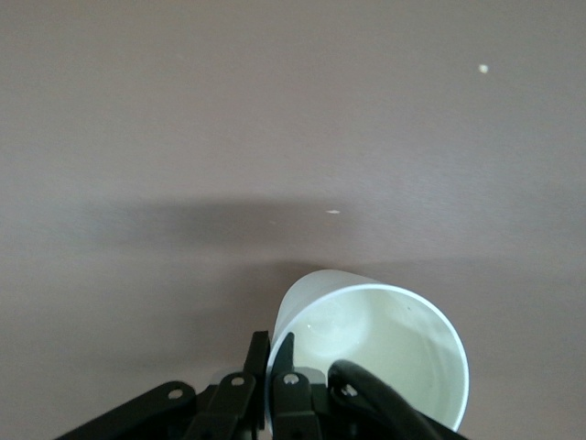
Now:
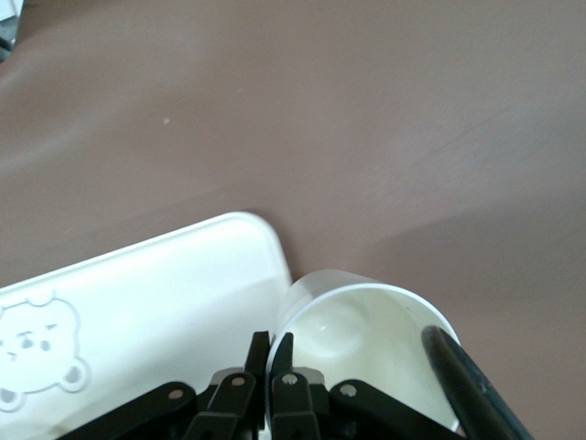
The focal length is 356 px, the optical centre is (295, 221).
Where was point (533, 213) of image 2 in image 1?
[135, 355]
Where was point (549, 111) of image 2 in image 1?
[183, 253]
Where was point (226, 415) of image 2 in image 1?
on the gripper
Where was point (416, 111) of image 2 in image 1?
[51, 204]
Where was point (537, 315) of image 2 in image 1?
out of view
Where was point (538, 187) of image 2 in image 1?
[148, 330]
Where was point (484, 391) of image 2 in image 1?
on the gripper
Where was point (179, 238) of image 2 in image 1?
out of view
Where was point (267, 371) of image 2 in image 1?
on the gripper
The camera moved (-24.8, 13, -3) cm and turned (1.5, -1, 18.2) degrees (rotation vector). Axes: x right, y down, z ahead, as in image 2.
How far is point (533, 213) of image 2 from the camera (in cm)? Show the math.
Same point in image 1: (135, 355)
Lens distortion: small
Without the rotation = (135, 355) rotated by (-1.5, 1, -18.2) degrees = (192, 407)
Parallax in x = 192 - 533 = -341 px
Pixels from centre = 192 - 295 = -103 px
Depth = (focal length × move right - pixels from centre × move ahead) / parallax = (356 × (-24.8) - (-103) × (-3)) / (-341) = (-8828.8 - 309) / (-341) = -9137.8 / (-341) = 26.8 cm
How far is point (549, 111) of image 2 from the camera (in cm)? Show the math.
Same point in image 1: (183, 253)
Lens distortion: small
Without the rotation = (183, 253) rotated by (-1.5, 1, -18.2) degrees = (206, 294)
Parallax in x = 206 - 549 = -343 px
Pixels from centre = 206 - 295 = -89 px
Depth = (focal length × move right - pixels from centre × move ahead) / parallax = (356 × (-24.8) - (-89) × (-3)) / (-343) = (-8828.8 - 267) / (-343) = -9095.8 / (-343) = 26.5 cm
